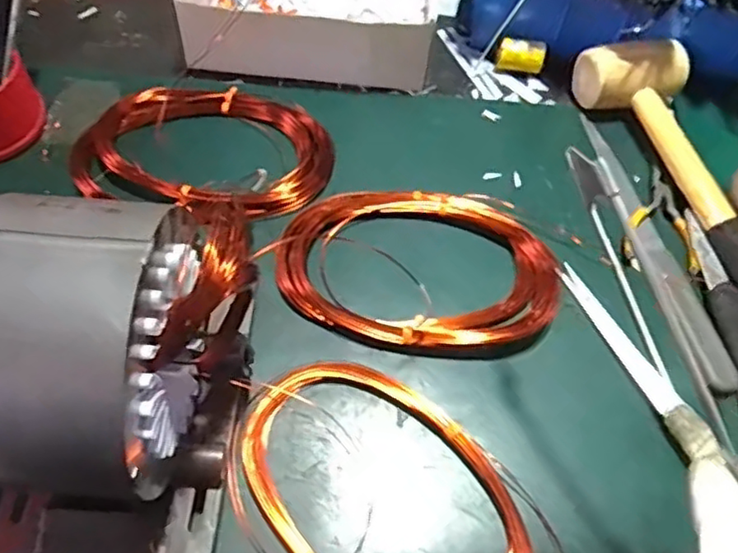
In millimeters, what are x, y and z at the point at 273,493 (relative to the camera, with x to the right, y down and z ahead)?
(-62, 141, 420)

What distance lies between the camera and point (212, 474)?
39.8 centimetres

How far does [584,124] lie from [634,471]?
34.0 cm

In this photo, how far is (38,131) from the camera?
0.577 m

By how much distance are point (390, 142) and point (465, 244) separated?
0.146 meters

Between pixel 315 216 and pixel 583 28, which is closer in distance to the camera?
pixel 315 216

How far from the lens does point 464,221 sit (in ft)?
1.776

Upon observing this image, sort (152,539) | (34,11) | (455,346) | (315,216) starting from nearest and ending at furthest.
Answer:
(152,539)
(455,346)
(315,216)
(34,11)

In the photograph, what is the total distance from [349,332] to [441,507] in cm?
14.0

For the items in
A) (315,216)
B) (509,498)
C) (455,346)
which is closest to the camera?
(509,498)

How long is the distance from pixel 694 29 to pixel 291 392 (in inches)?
20.73

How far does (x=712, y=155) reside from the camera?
2.086 ft

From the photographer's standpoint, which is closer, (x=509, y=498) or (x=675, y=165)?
(x=509, y=498)

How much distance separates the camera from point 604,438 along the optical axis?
46.5cm

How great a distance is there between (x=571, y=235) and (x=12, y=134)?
19.58 inches

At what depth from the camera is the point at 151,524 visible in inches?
15.42

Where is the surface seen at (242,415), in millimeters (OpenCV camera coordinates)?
(-87, 96, 445)

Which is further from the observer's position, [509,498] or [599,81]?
[599,81]

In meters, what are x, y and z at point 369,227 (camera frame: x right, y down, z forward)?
(0.000, -0.040, 0.537)

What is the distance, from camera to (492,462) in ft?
1.509

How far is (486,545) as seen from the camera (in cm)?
42.5

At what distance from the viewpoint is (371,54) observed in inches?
24.76

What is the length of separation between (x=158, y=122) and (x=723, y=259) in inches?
19.90
